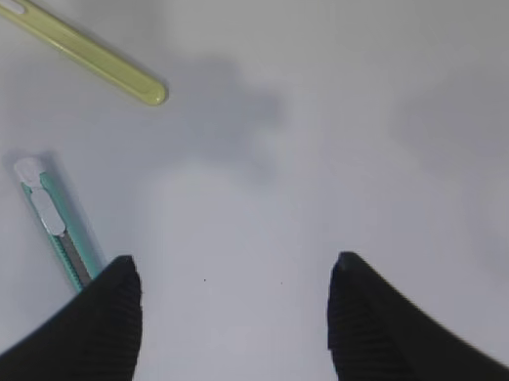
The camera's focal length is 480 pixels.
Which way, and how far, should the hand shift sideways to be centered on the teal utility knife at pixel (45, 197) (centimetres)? The lateral offset of the teal utility knife at pixel (45, 197) from the gripper fingertips is 10.4 centimetres left.
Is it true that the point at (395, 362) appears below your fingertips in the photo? Yes.
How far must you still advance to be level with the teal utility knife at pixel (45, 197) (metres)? Moving straight along its axis, the tool tip reaches the level of the teal utility knife at pixel (45, 197) after 0.145 metres.
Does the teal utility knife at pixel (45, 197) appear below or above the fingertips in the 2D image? The teal utility knife at pixel (45, 197) appears above the fingertips in the 2D image.
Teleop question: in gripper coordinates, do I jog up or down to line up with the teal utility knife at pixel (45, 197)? In the gripper's frame, the vertical direction toward the teal utility knife at pixel (45, 197) is down.
